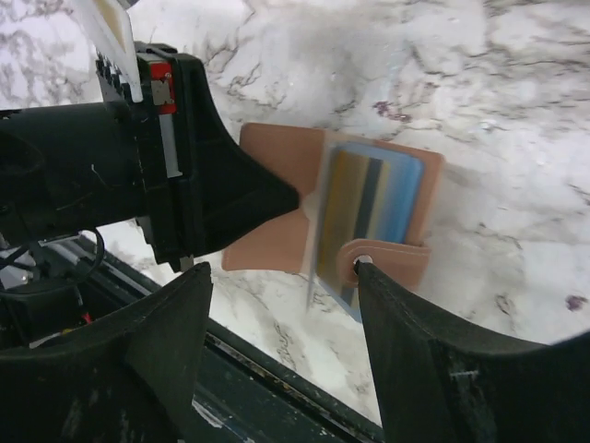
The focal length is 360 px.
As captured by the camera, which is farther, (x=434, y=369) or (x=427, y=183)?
(x=427, y=183)

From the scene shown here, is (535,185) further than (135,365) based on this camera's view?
Yes

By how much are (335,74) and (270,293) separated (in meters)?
0.17

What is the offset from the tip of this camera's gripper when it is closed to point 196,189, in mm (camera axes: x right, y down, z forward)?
(-43, -36, 25)

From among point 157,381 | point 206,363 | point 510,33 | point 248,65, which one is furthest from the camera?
point 206,363

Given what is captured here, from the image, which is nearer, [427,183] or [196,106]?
[196,106]

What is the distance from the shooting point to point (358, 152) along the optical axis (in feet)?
0.70

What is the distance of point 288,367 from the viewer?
29.5 cm

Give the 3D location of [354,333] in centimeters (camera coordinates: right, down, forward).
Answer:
(4.0, 7.8, 25.8)

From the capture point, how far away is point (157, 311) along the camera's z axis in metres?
0.09

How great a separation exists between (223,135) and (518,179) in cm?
15.9

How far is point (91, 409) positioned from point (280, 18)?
10.01 inches

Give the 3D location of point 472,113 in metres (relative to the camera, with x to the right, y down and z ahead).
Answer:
(0.097, -0.061, 0.200)

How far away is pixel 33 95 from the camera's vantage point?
41.0 cm

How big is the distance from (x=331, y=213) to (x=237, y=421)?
225 millimetres

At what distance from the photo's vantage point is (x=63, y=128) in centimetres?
14.4

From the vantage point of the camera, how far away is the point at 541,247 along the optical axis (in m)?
0.19

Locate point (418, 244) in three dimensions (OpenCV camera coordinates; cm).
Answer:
(6.3, 1.1, 19.1)

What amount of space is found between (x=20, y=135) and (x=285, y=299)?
0.650ft

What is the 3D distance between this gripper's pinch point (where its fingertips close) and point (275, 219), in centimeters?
10.7

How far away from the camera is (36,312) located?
0.36m

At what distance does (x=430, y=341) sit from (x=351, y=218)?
152 millimetres

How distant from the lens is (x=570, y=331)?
19.5cm

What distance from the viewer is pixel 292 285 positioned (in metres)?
0.28

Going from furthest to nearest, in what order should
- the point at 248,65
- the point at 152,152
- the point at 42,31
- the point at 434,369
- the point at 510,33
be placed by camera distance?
the point at 42,31
the point at 248,65
the point at 510,33
the point at 152,152
the point at 434,369

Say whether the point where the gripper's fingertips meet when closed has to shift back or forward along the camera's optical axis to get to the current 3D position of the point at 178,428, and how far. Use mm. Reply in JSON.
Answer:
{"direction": "back", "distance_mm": 42}

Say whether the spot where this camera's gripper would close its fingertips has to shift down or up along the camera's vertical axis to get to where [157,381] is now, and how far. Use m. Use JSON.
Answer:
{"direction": "down", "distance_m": 0.021}
